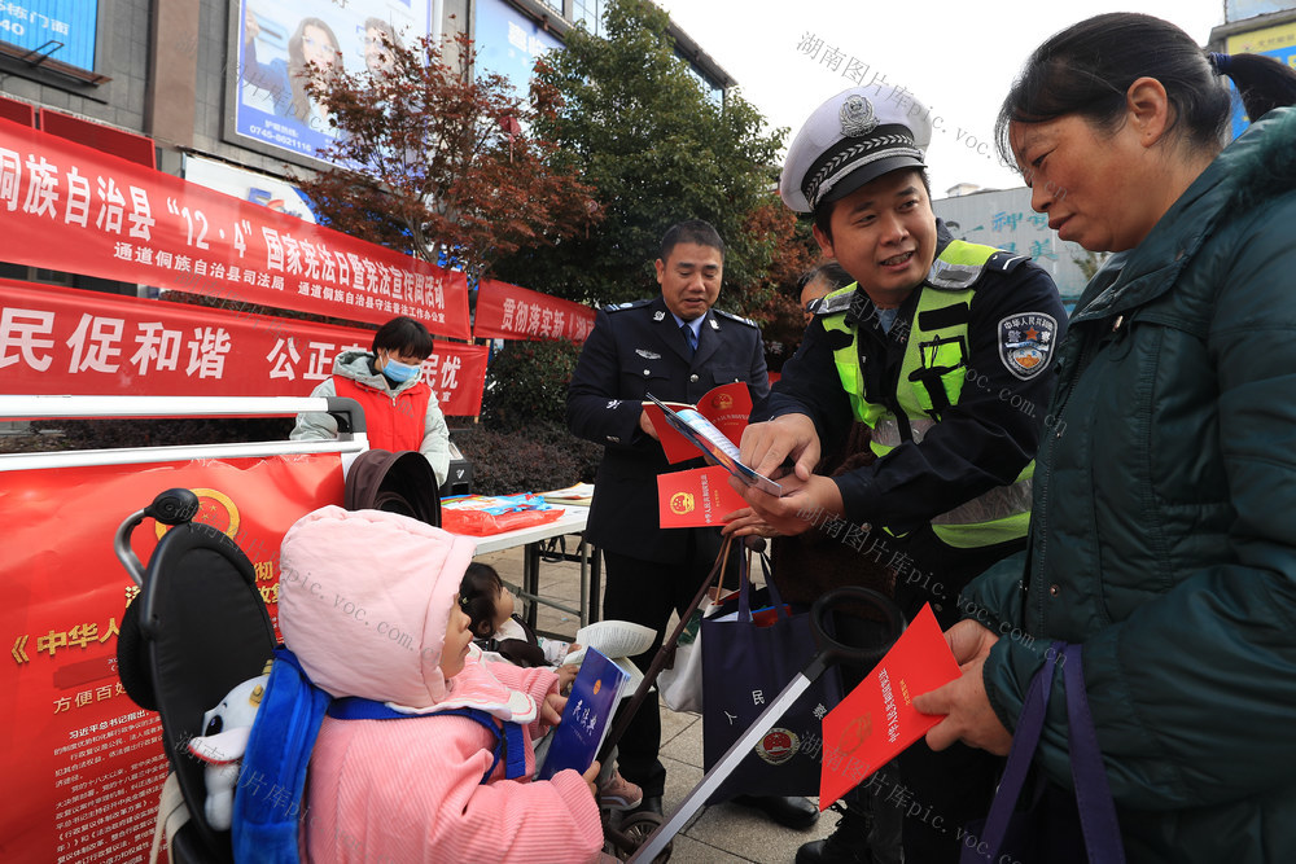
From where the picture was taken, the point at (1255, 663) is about 63 cm away.
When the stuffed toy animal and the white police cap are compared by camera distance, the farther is the white police cap.
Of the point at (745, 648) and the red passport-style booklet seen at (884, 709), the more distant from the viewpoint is the point at (745, 648).
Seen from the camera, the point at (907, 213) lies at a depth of 119 cm.
